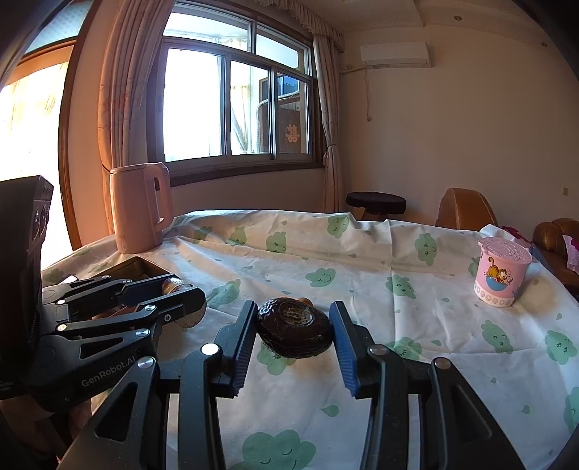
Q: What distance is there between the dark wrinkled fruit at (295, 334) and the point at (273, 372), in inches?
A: 4.4 inches
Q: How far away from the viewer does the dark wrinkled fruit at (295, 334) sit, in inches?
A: 4.0 inches
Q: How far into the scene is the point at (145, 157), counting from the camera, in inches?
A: 37.8 inches
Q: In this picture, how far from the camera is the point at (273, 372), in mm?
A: 184 millimeters
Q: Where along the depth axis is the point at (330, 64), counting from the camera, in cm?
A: 180.2 centimeters
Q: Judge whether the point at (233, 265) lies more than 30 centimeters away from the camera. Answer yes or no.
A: yes
